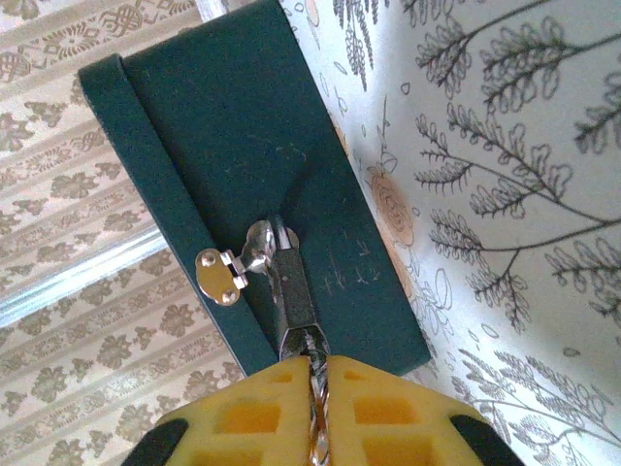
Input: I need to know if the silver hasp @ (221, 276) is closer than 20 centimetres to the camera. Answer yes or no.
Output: yes
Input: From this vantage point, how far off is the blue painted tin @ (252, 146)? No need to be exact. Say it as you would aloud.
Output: fourteen centimetres
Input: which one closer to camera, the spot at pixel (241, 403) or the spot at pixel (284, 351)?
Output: the spot at pixel (241, 403)
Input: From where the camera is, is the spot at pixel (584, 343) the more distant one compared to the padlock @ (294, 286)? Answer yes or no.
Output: no
